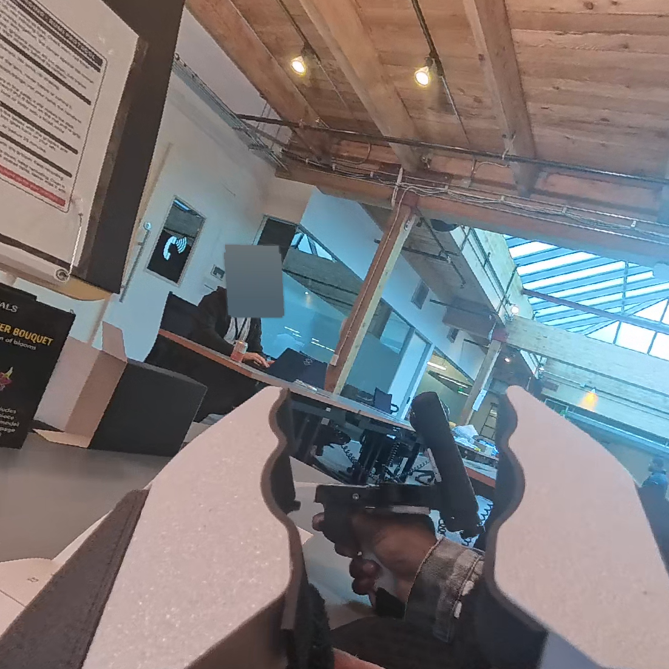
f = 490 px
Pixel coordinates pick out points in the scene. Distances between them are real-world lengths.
### Can you measure the point at <592, 586> to the point at <400, 428>?
14.5 ft.

### Can you measure the point at <100, 651> to the point at <323, 399>?
10.3 ft.

### Can you measure the point at <183, 363> to the point at <606, 180>?
12.5 ft.

### Please determine whether the point at <592, 586> is closer to the camera than the point at <606, 180>.
Yes.

### What distance is the point at <323, 399> from the camera at?
10.4 ft.

### Can you tell me which is farther away, the point at <183, 363> or the point at <100, 651>?
The point at <183, 363>.

### Report the depth value at the point at <400, 428>.
14.3 ft.

### Find the depth of the point at <150, 420>.
2.0 ft.

